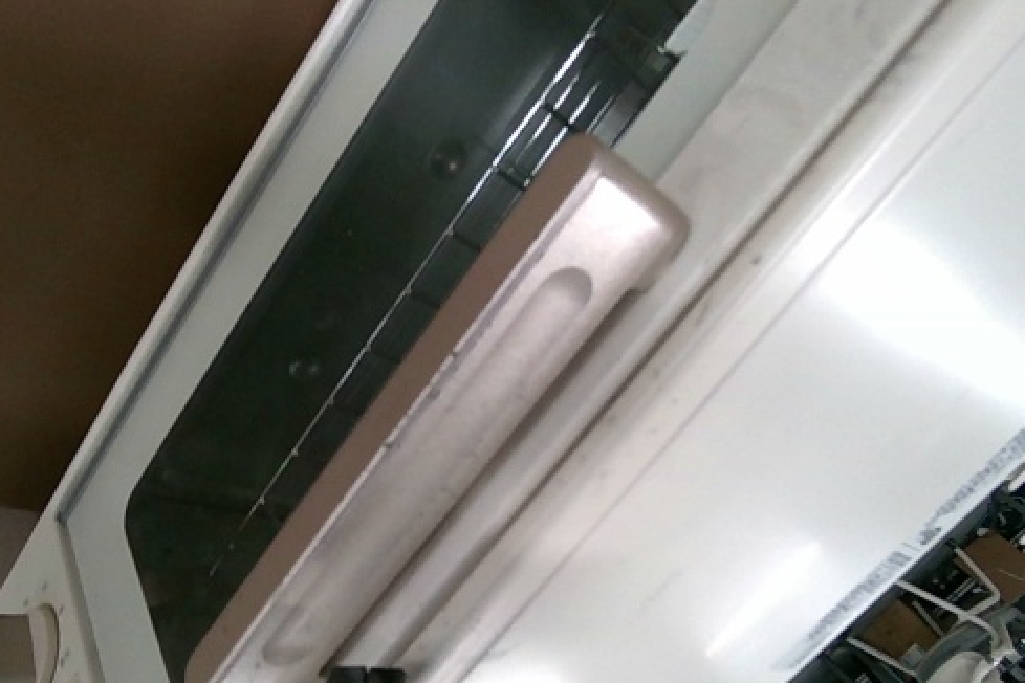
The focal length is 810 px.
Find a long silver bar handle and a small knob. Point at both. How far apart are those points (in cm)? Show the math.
Long silver bar handle: at (462, 401), depth ~ 14.4 cm
Small knob: at (7, 648), depth ~ 28.4 cm
Gap in the image plane ~ 17.7 cm
Depth gap = 28.4 - 14.4 = 14.0 cm
Total distance = sqrt(gap in the image plane**2 + depth gap**2) = sqrt(17.7**2 + 14.0**2) = 22.6 cm
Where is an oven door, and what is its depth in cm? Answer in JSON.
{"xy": [378, 340], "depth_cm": 26.3}
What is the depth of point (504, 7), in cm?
22.5
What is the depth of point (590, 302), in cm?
14.2
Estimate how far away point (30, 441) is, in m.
0.328
